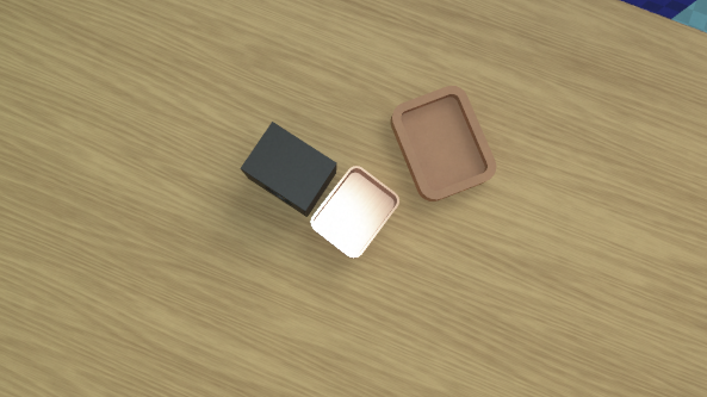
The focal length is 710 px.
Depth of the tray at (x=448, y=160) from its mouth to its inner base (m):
0.01 meters
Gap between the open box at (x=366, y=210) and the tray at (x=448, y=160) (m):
0.02 meters
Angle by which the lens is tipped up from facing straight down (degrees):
6°
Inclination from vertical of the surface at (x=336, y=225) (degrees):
90°
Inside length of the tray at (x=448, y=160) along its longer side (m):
0.07 meters
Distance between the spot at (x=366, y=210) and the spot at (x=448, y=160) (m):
0.08 meters
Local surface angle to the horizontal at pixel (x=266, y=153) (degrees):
0°
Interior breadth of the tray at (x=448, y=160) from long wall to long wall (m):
0.05 meters
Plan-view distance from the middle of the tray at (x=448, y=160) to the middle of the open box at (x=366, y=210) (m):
0.10 meters
